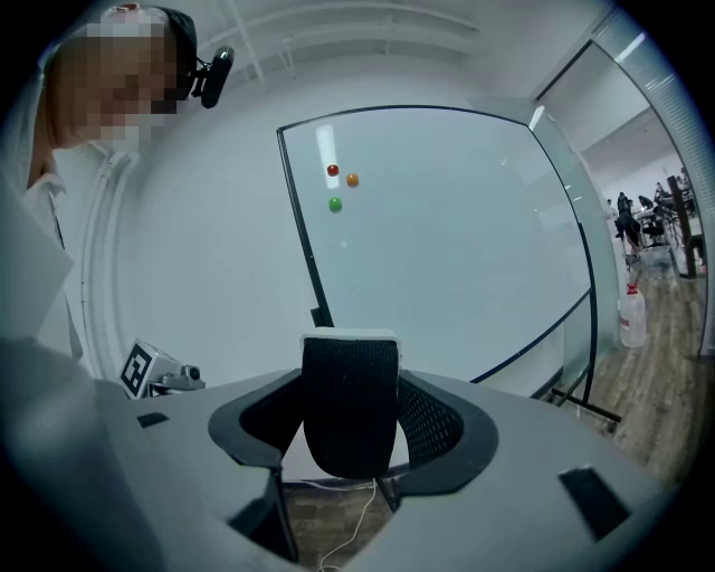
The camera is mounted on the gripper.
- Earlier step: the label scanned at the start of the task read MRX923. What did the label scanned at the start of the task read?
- The label read MRX923.
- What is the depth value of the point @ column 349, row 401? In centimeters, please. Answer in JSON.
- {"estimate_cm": 8.6}
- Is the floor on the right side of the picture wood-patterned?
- Yes, it is.
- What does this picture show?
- A wide-angle view of an indoor space with a black and grey gripper in front, a board on a stand behind it, and a person with a blurred face at the left.
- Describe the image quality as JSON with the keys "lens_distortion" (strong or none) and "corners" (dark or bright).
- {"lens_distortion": "strong", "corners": "dark"}
